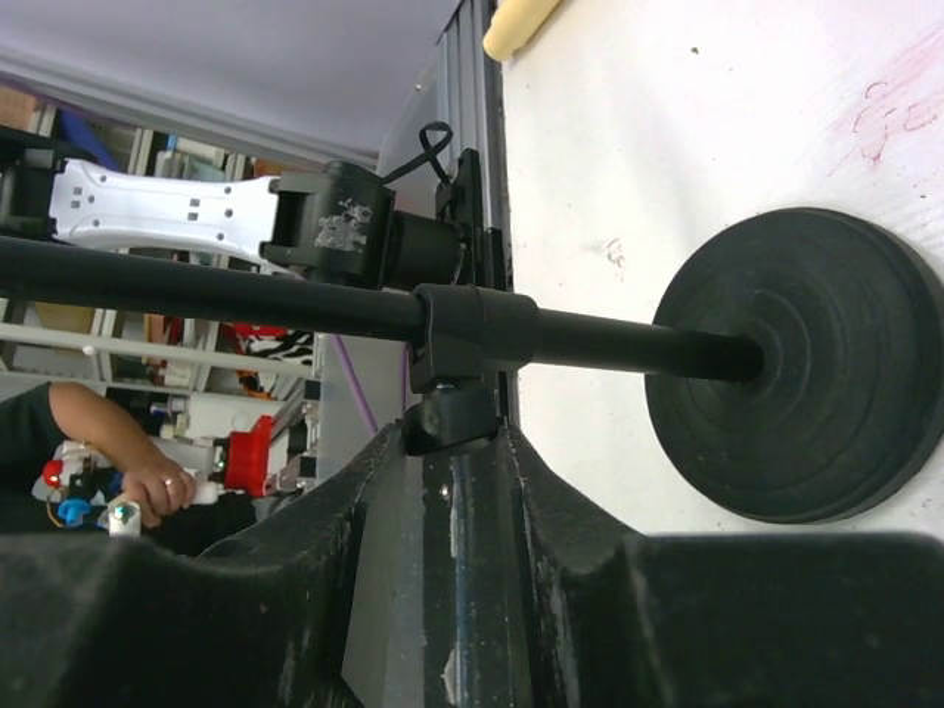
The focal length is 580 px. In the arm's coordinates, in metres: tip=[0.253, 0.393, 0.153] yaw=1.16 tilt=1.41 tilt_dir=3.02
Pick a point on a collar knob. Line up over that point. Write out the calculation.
Collar knob: pixel (456, 404)
Spot straight below the gripper: (760, 470)
Error right in the image ~ 0.010 m (measured in the arm's xy plane; from this camera angle, the point appears left of the landing spot)
Error up in the image ~ 0.004 m
Image right, in the arm's axes = (cos(yaw), sin(yaw)) = (cos(1.16), sin(1.16)) = (0.399, 0.917)
Image up, in the arm's axes = (-sin(yaw), cos(yaw)) = (-0.917, 0.399)
Move = error right * image right + error up * image up = 0.010 * (0.399, 0.917) + 0.004 * (-0.917, 0.399) = (0.000, 0.011) m
New position = tip + move = (0.253, 0.393) + (0.000, 0.011) = (0.253, 0.404) m
Length of the move = sqrt(0.000**2 + 0.011**2) = 0.011 m
Lined up to begin with (within 0.02 m)? 0.011 < 0.02, so yes
